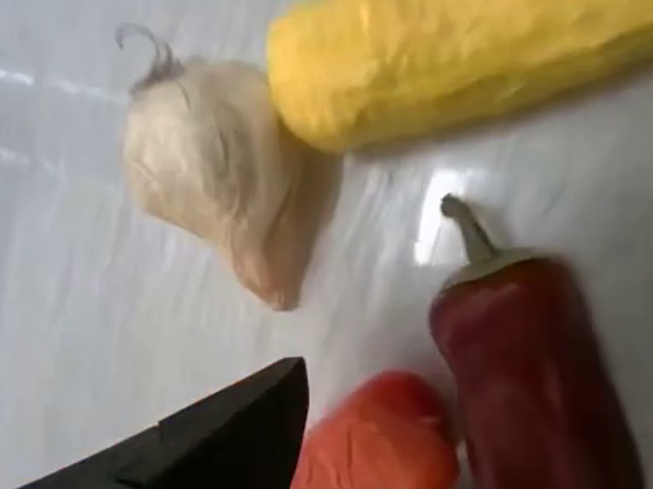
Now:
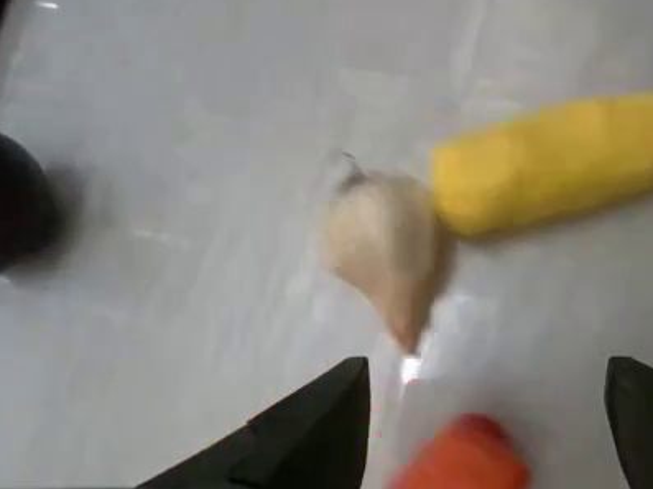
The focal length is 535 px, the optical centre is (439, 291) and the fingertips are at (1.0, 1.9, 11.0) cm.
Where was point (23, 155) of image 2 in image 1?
out of view
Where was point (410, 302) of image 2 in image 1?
[262, 246]
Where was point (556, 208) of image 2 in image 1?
[460, 106]
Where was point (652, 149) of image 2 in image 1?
[597, 18]
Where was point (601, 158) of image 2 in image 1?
[517, 33]
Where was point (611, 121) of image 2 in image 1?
out of view
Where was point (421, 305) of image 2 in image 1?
[296, 243]
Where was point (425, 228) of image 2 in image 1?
[260, 146]
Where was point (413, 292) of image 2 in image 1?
[264, 233]
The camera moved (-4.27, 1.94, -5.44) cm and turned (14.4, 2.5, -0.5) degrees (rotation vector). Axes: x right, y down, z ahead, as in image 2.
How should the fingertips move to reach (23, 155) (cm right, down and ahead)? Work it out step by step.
Same point in image 1: out of view, so can't triangulate
Depth by eye: about 22.4 cm
Right of the camera: about -17.7 cm
Down from the camera: about -5.8 cm
From the fingertips = (right, down, depth) - fingertips = (-17.7, -5.8, 22.4) - (1.0, 1.9, 11.0) = (-18.7, -7.7, 11.4) cm
Between the fingers? no
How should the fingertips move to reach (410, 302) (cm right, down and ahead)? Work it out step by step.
Same point in image 1: (262, 246)
Lens distortion: small
Corrected for the turn = (262, 246) rotated by (-14.4, -2.5, 0.5) degrees = (233, 380)
Disparity in x = 233 - 410 = -177 px
Pixels from centre = 233 - 439 = -206 px
Depth = (focal length * move right - pixels from centre * move ahead) / disparity = (535 * (-4.27) - (-206) * (-5.44)) / (-177) = (-2284.45 - 1120.64) / (-177) = -3405.09 / (-177) = 19.2 cm
Right of the camera = (x - centre x) * depth / focal length = (410 - 439) * 19.2 / 535 = -1.0 cm
Down from the camera = (y - centre y) * depth / focal length = (302 - 291) * 19.2 / 535 = 0.4 cm
From the fingertips = (right, down, depth) - fingertips = (-1.0, 0.4, 19.2) - (1.0, 1.9, 11.0) = (-2.0, -1.5, 8.2) cm
Between the fingers? no
